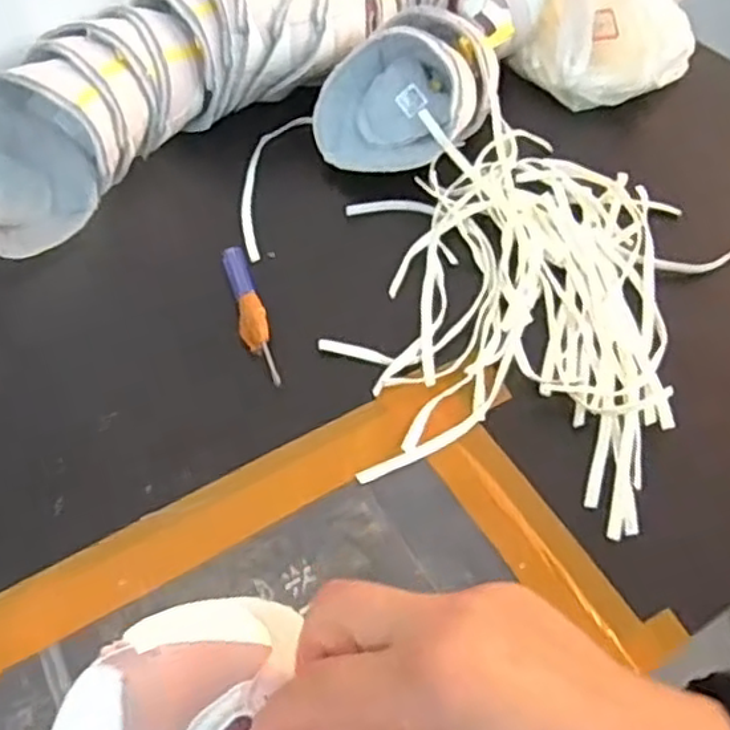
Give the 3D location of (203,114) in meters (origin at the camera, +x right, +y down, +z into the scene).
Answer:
(-0.136, -0.211, 0.656)

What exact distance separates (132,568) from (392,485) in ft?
0.50

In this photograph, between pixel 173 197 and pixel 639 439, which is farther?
pixel 173 197

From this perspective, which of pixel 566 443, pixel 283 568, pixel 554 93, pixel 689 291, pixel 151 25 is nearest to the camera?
pixel 283 568

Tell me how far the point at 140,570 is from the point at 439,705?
0.25m

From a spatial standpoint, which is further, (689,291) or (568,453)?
(689,291)

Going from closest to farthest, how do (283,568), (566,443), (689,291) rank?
(283,568)
(566,443)
(689,291)

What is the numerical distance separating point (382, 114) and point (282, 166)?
0.09 meters

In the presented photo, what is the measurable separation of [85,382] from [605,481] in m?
0.40

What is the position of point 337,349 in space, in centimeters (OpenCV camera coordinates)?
(-1.8, -1.0, 52.2)

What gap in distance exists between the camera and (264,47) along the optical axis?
2.041ft

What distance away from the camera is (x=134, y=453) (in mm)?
623

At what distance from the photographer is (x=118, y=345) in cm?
62.9

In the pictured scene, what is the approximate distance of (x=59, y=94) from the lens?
0.57m

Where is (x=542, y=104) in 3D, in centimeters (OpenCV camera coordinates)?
(15.7, -23.2, 70.6)

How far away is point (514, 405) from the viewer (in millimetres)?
501

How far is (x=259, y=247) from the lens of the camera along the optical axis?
0.58m

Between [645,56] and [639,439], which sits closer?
[639,439]

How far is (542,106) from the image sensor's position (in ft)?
2.32

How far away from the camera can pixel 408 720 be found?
9.31 inches

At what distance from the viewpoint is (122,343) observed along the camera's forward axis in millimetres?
629

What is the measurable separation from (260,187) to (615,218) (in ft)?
0.88

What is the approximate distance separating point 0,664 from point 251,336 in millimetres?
236
